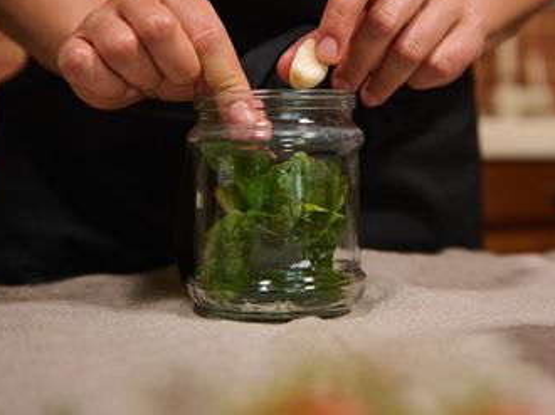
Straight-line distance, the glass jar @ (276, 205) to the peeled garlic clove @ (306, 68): 3.2 inches.
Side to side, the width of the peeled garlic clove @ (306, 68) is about 0.7 inches.
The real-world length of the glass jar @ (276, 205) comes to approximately 4.2 inches.
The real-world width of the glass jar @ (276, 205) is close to 3.0 inches.
